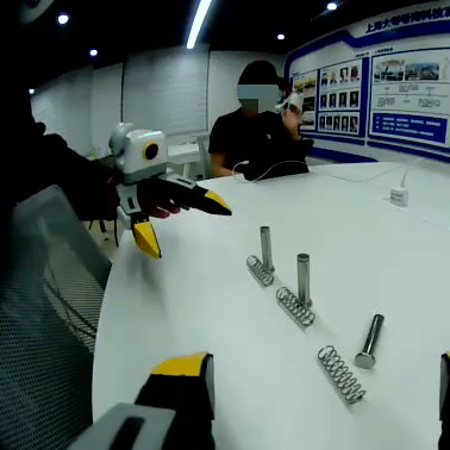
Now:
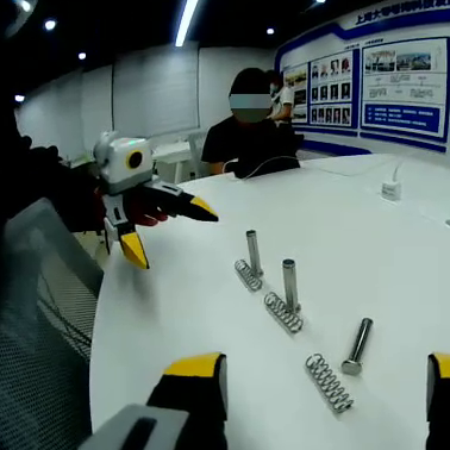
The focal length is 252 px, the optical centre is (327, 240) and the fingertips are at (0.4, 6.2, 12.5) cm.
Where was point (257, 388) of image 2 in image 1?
[266, 381]
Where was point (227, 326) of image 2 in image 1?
[237, 320]
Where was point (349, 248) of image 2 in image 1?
[359, 249]
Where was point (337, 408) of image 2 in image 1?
[349, 399]
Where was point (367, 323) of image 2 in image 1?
[378, 318]
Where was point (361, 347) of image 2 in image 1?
[374, 341]
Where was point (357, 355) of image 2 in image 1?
[370, 348]
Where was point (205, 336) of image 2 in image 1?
[213, 328]
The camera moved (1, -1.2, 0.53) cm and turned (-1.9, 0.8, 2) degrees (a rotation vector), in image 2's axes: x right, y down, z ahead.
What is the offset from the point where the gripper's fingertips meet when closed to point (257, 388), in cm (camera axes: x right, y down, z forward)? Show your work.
In image 1: (266, 381)
Lens distortion: too large to triangulate
Depth ≈ 16.4 cm
Right of the camera ≈ -5.4 cm
Down from the camera ≈ 11.4 cm
From the fingertips = (right, down, depth) - fingertips = (-5.4, 11.4, 16.4) - (0.4, 6.2, 12.5) = (-5.8, 5.2, 3.9) cm
Is that point where the fingertips would close? no
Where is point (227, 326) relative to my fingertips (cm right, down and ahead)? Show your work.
In image 1: (237, 320)
Lens distortion: too large to triangulate
Depth ≈ 22.0 cm
Right of the camera ≈ -9.7 cm
Down from the camera ≈ 8.4 cm
From the fingertips = (right, down, depth) - fingertips = (-9.7, 8.4, 22.0) - (0.4, 6.2, 12.5) = (-10.1, 2.2, 9.5) cm
Is that point where the fingertips would close? no
